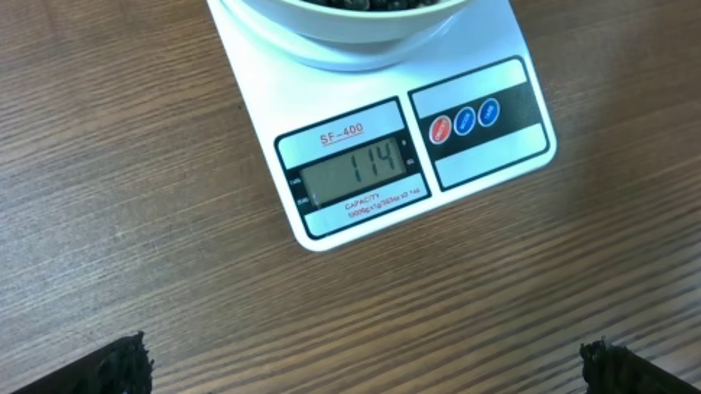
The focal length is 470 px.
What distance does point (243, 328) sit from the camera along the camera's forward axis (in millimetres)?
249

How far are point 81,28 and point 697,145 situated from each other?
36.3 cm

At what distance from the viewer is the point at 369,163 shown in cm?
24.2

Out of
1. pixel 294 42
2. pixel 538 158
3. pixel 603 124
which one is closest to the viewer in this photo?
pixel 294 42

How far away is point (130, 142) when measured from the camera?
25.2cm

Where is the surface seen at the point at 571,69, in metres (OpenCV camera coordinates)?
(0.134, -0.077, 0.275)

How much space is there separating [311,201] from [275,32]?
8.3cm

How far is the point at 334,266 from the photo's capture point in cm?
25.5

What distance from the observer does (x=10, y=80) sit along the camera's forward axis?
250 mm

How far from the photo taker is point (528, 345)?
260mm

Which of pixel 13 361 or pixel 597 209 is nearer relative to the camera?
pixel 13 361

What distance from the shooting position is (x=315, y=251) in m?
0.26

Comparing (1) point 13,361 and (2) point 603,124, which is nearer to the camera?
(1) point 13,361

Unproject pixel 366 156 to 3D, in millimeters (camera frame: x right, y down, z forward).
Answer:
(9, -21, 241)

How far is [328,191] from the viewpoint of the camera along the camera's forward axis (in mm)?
239

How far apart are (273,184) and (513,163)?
130mm

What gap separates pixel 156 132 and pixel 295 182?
0.08m

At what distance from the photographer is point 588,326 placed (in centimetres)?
26.4

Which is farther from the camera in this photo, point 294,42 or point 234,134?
point 234,134

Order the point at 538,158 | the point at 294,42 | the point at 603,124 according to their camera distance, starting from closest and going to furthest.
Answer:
1. the point at 294,42
2. the point at 538,158
3. the point at 603,124

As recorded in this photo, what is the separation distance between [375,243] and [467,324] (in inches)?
2.72

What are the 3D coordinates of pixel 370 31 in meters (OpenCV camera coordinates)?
(0.008, -0.064, 0.180)

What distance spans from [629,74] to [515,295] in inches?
6.06
